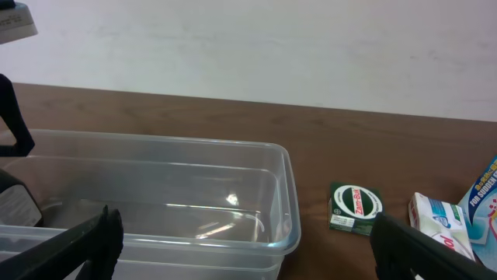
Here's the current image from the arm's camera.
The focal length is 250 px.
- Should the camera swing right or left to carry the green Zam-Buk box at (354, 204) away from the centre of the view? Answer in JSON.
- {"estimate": "left"}
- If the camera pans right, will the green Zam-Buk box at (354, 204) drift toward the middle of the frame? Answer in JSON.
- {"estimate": "yes"}
